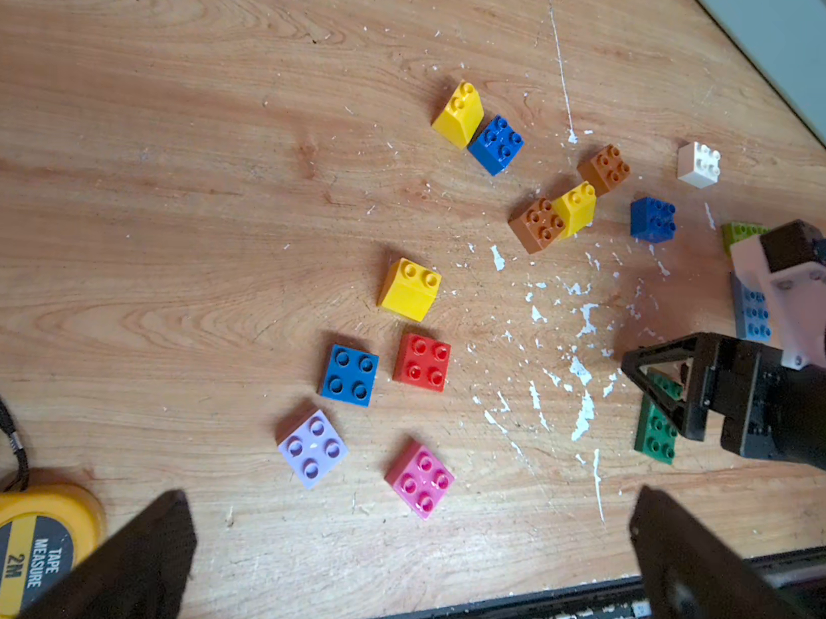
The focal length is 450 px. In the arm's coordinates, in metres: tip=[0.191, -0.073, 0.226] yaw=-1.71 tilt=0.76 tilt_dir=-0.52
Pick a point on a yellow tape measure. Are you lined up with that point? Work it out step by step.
Yellow tape measure: pixel (18, 556)
Where the gripper would land if it went straight down: (298, 413)
Gap right in the picture ≈ -0.133 m
Gap up in the picture ≈ -0.057 m
Picture right, in the arm's axes = (cos(yaw), sin(yaw)) = (cos(-1.71), sin(-1.71)) = (-0.139, -0.990)
Picture up, in the arm's axes = (-sin(yaw), cos(yaw)) = (0.990, -0.139)
Move = gap right · picture right + gap up · picture up = -0.133 · (-0.139, -0.990) + (-0.057) · (0.990, -0.139) = (-0.038, 0.140) m
Target = tip + move = (0.191, -0.073) + (-0.038, 0.140) = (0.153, 0.067) m
Distance to move = √((-0.038)² + 0.140²) = 0.145 m
Lined up (within 0.02 m)? 0.145 ≥ 0.02, so no
